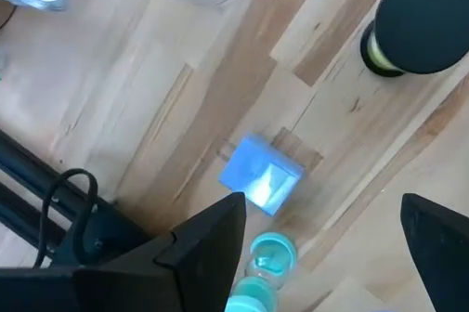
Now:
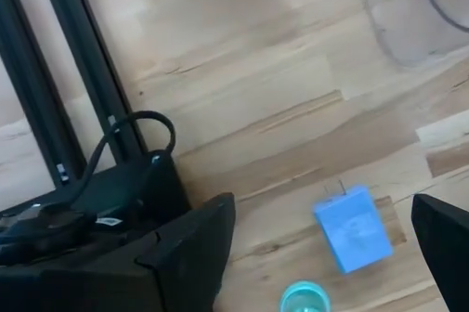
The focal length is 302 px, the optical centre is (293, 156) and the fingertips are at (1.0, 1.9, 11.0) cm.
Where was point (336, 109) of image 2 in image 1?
[193, 83]
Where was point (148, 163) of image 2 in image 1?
[89, 214]
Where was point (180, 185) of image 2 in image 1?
[125, 217]
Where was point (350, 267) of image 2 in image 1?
[273, 210]
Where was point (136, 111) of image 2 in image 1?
[60, 175]
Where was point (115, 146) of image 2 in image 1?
[62, 209]
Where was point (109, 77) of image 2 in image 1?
[27, 161]
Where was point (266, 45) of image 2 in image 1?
[112, 62]
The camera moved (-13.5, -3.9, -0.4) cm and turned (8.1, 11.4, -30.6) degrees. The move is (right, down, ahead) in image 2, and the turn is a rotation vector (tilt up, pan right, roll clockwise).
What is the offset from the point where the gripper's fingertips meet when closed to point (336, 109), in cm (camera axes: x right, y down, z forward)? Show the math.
Match in image 1: (193, 83)
Lens distortion: small
Without the rotation = (193, 83) rotated by (-8.1, -11.4, 30.6) degrees = (173, 64)
Disparity in x = 173 - 336 = -163 px
Pixels from centre = 173 - 293 = -120 px
Depth = (focal length * move right - pixels from centre * move ahead) / disparity = (302 * (-13.5) - (-120) * (-0.4)) / (-163) = (-4077 - 48) / (-163) = -4125 / (-163) = 25.3 cm
Right of the camera = (x - centre x) * depth / focal length = (336 - 293) * 25.3 / 302 = 3.6 cm
Down from the camera = (y - centre y) * depth / focal length = (109 - 156) * 25.3 / 302 = -3.9 cm
From the fingertips = (right, down, depth) - fingertips = (3.6, -3.9, 25.3) - (1.0, 1.9, 11.0) = (2.6, -5.8, 14.3) cm
Between the fingers? no
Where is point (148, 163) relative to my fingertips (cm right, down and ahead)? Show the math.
Match in image 1: (89, 214)
Lens distortion: small
Without the rotation = (89, 214) rotated by (-8.1, -11.4, 30.6) degrees = (-29, 118)
Disparity in x = -29 - 148 = -177 px
Pixels from centre = -29 - 293 = -322 px
Depth = (focal length * move right - pixels from centre * move ahead) / disparity = (302 * (-13.5) - (-322) * (-0.4)) / (-177) = (-4077 - 128.8) / (-177) = -4205.8 / (-177) = 23.8 cm
Right of the camera ~ -11.6 cm
Down from the camera ~ 0.6 cm
From the fingertips = (right, down, depth) - fingertips = (-11.6, 0.6, 23.8) - (1.0, 1.9, 11.0) = (-12.6, -1.3, 12.8) cm
Between the fingers? no
